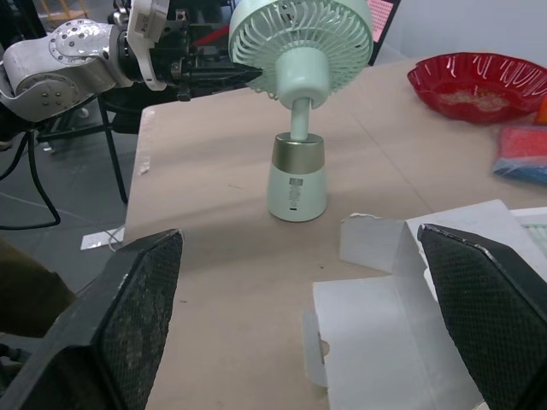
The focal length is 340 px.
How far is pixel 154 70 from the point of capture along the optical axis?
0.313 m

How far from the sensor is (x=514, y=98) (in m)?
0.562

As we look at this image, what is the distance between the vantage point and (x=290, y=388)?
0.273 m

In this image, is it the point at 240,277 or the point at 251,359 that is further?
the point at 240,277

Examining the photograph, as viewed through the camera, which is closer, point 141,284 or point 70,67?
point 141,284

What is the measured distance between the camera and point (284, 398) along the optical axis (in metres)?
0.267

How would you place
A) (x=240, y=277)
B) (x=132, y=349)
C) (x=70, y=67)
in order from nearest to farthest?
(x=132, y=349)
(x=70, y=67)
(x=240, y=277)

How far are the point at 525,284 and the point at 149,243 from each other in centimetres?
8.1

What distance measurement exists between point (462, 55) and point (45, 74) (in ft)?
2.192

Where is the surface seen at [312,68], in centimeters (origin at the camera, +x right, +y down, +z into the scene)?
(3.7, -13.1, 32.0)

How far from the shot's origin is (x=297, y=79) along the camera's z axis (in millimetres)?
320

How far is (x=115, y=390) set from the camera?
0.195 ft

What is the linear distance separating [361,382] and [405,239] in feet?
0.411

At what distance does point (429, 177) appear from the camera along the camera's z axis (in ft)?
1.472

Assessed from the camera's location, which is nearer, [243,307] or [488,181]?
[243,307]

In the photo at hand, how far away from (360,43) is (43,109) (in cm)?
30.5

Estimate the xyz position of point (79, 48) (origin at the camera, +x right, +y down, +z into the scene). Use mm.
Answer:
(-171, -139, 293)

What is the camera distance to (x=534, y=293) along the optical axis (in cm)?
6.1

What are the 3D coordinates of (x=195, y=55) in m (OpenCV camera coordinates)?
(-0.077, -0.146, 0.326)

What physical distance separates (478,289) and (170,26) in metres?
0.328

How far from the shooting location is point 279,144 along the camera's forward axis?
0.375 m

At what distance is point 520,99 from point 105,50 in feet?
2.038

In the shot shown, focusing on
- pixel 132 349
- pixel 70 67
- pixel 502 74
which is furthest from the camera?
pixel 502 74
